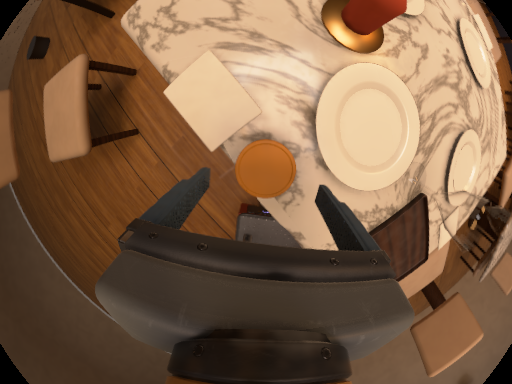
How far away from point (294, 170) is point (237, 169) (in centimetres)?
8.7

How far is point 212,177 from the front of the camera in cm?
115.0

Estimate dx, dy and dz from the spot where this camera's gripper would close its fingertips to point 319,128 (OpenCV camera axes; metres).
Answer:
(0.100, -0.102, 0.076)

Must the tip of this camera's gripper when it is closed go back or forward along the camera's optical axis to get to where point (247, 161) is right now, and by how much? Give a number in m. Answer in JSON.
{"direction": "forward", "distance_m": 0.060}

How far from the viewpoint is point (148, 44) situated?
0.23 m

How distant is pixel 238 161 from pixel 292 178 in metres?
0.09

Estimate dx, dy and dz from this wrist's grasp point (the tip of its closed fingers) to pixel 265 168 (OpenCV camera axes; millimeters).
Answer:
(5, -28, 63)

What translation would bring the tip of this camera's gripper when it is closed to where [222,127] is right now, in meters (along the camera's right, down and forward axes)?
(-0.069, -0.107, 0.093)

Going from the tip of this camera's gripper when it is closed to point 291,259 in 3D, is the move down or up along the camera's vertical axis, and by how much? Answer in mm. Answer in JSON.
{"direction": "down", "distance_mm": 36}

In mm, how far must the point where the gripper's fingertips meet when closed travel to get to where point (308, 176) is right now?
162

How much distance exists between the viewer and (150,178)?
3.849ft

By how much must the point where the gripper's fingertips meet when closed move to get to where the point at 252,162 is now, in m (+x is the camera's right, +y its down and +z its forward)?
(-0.015, -0.037, 0.060)

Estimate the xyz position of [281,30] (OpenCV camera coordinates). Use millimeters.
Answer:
(46, -289, 226)

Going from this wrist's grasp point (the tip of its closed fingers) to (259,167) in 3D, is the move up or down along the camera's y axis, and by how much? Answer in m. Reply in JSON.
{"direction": "up", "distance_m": 0.029}

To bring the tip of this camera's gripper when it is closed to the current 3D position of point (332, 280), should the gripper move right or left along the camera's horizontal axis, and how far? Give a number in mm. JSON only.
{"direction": "right", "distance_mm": 21}

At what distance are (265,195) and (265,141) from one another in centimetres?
8.6

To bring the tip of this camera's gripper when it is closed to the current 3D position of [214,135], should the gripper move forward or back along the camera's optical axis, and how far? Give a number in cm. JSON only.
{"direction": "forward", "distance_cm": 9.9}

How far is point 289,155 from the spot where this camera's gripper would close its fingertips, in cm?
8.0

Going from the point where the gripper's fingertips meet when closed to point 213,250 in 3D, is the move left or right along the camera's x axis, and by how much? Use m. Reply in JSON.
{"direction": "left", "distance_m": 0.027}

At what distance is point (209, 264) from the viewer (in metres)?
0.06
